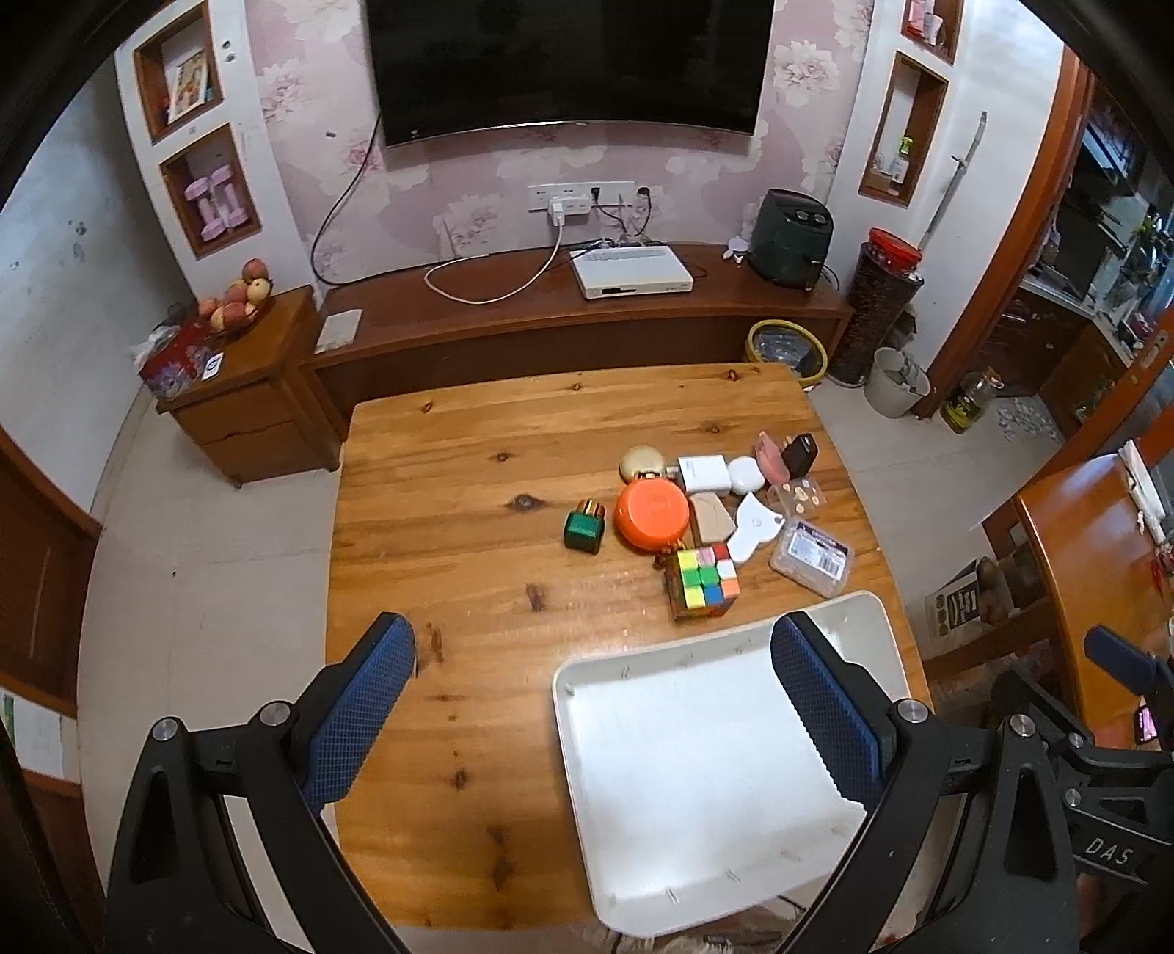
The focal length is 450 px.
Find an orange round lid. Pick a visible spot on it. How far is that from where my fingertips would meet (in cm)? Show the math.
Where the fingertips would meet: at (588, 608), depth ~ 13.1 cm
Orange round lid: at (650, 508), depth ~ 44.7 cm
Forward = object depth - fingertip depth = 44.7 - 13.1 = 31.6 cm
Right of the fingertips ~ 6.1 cm
Down from the fingertips ~ -1.8 cm
Total distance = sqrt(forward**2 + right**2 + down**2) = sqrt(31.6**2 + 6.1**2 + (-1.8)**2) = 32.2 cm
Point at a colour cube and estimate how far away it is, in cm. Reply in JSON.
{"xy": [703, 577], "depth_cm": 39.6}
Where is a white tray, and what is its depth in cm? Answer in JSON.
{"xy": [706, 803], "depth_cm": 33.0}
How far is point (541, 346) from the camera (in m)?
1.216
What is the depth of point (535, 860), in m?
0.300
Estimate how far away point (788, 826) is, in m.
0.311
